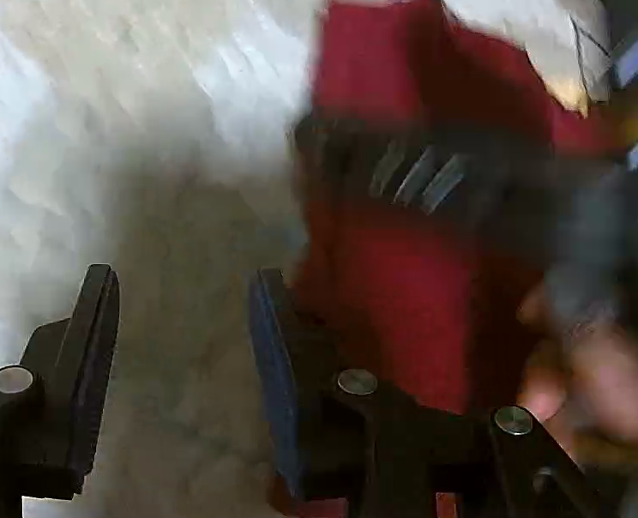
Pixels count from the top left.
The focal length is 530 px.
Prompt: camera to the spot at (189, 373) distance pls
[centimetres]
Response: 18

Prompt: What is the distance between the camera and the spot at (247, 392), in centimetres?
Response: 19

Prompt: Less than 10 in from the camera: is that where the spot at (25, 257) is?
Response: Yes.

